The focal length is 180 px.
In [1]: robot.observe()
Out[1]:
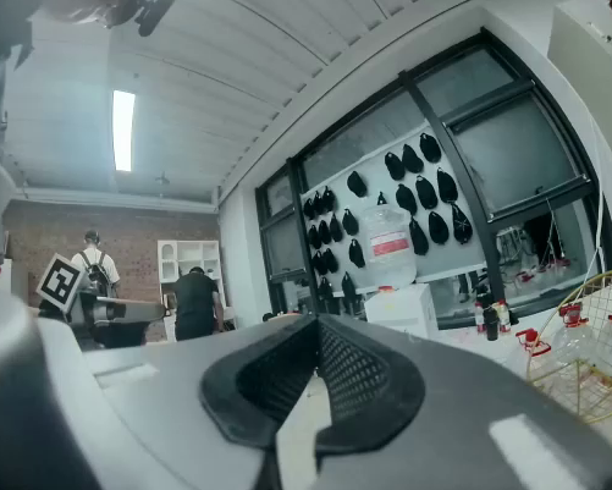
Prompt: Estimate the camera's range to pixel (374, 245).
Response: 0.93 metres

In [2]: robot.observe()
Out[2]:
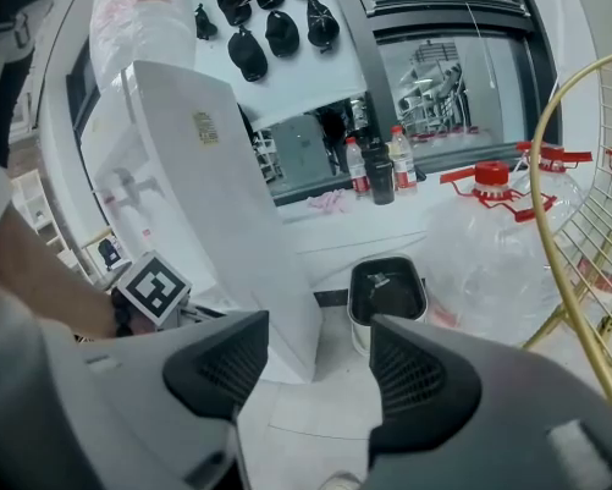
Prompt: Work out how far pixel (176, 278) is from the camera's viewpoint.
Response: 0.21 metres

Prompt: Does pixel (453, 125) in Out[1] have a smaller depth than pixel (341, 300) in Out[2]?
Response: no

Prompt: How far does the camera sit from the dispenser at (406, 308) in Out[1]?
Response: 0.79 metres

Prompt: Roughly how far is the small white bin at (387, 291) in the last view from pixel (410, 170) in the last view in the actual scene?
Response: 0.39 metres

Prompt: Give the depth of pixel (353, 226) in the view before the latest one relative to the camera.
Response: 1.73 metres

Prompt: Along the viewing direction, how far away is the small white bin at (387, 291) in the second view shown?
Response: 0.54 metres

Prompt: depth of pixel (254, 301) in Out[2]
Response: 0.37 metres

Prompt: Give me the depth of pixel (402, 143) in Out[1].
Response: 1.31 metres

